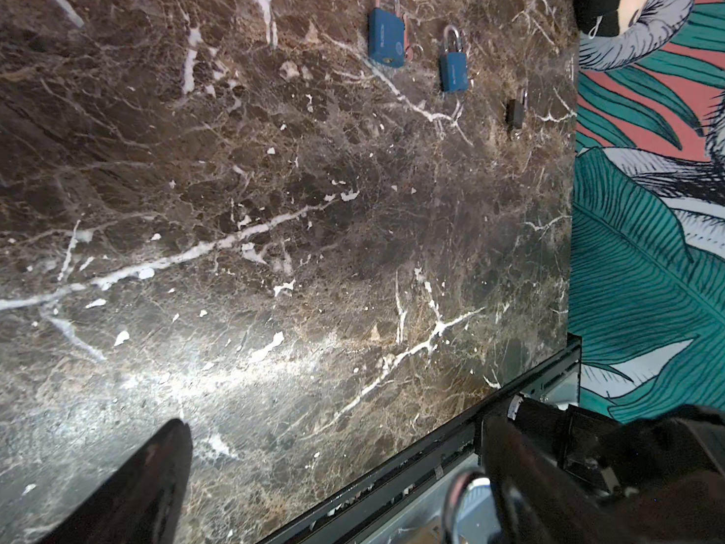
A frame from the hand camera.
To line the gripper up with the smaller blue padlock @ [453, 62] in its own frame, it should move 13 cm right and 9 cm up.
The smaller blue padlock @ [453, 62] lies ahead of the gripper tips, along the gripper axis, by 33 cm.
